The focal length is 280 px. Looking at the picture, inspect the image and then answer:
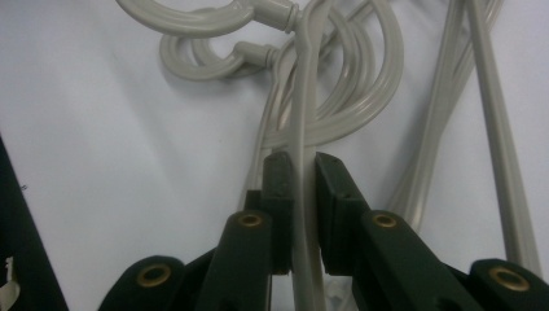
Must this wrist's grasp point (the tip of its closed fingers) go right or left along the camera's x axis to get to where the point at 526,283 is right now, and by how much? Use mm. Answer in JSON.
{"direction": "right", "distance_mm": 40}

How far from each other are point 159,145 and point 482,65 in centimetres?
22.9

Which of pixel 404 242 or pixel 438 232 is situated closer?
pixel 404 242

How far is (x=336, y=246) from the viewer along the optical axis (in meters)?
0.08

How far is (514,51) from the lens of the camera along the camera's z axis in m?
0.21

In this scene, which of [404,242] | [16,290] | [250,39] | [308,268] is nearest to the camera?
[404,242]

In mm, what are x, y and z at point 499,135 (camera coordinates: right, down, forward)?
(149, -13, 185)

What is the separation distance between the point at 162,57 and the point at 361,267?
0.18 m

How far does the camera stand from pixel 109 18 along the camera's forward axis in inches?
8.09

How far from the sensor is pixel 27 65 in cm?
19.1

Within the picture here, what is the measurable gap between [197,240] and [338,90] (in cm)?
12.9

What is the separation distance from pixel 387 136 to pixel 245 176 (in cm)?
9.8

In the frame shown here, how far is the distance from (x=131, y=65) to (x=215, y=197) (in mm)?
111

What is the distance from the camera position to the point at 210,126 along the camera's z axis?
7.26 inches

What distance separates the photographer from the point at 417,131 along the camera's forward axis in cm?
19.1

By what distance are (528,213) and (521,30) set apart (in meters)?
0.15

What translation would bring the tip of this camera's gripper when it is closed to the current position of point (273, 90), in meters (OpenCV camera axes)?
(-0.009, -0.048, 0.068)

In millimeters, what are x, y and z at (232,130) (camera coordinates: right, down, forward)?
(-27, -16, 184)

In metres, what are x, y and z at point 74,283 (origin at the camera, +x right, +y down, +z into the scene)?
(-0.110, 0.070, 0.154)

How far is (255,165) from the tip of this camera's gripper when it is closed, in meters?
0.06

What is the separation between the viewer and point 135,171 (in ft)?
0.57

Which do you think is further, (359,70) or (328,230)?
(359,70)

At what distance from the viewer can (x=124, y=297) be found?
5.1cm

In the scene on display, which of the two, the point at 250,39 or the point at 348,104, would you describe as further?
the point at 250,39

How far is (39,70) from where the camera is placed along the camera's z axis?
190mm

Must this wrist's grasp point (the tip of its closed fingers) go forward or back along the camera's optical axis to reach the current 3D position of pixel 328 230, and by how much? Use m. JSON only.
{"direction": "back", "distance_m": 0.033}

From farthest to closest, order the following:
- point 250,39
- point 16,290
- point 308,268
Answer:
point 250,39, point 16,290, point 308,268
